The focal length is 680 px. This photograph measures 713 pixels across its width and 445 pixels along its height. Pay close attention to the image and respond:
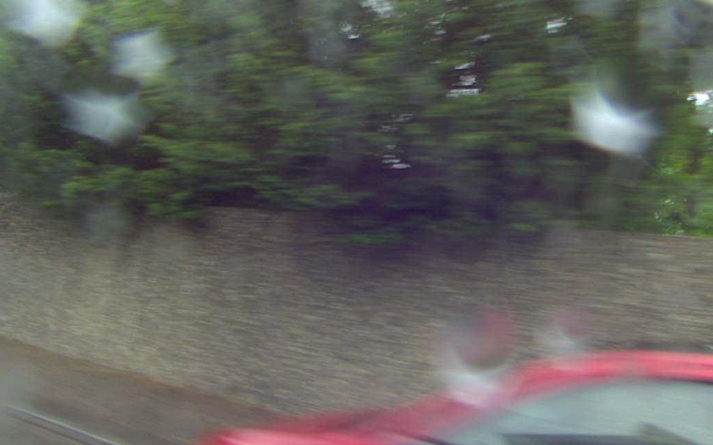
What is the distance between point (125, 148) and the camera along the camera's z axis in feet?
32.4

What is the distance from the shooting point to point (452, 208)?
623cm

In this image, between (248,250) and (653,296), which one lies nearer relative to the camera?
(653,296)

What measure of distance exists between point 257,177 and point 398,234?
1.43 m

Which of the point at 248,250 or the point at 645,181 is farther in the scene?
the point at 248,250

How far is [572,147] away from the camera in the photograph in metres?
5.93

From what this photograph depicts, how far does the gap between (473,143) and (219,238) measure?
14.6ft

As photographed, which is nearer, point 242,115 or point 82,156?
point 242,115

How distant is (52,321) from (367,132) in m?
6.42

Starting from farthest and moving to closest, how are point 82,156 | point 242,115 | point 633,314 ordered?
point 82,156 > point 242,115 > point 633,314

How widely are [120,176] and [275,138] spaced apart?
11.4ft

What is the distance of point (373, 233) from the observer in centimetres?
658

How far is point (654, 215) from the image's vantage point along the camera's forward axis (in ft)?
20.9

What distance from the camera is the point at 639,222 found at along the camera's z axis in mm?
6090

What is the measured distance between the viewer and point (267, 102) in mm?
5721

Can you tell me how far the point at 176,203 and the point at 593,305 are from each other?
5.17 metres

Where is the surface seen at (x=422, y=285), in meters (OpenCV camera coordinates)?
(0.66, 0.61, 6.74)

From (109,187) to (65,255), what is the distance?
199 centimetres

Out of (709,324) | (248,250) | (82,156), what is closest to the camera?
(709,324)

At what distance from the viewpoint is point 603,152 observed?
244 inches

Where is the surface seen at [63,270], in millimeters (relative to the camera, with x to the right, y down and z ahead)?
(-4219, 683, 10164)

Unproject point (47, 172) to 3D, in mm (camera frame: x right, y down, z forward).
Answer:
(-3785, -575, 8799)

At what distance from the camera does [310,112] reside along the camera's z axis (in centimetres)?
643
